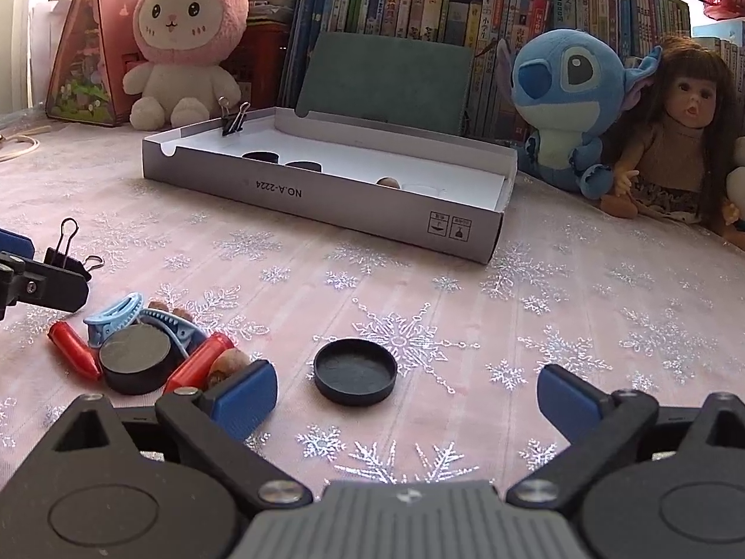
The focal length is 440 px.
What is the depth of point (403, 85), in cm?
52.2
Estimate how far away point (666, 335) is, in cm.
23.4
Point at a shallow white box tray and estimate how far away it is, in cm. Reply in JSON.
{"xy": [456, 183], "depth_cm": 41.7}
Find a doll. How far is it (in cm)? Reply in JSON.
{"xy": [669, 146], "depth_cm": 43.5}
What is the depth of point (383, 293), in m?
0.23
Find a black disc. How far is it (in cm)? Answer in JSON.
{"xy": [355, 372], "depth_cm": 17.3}
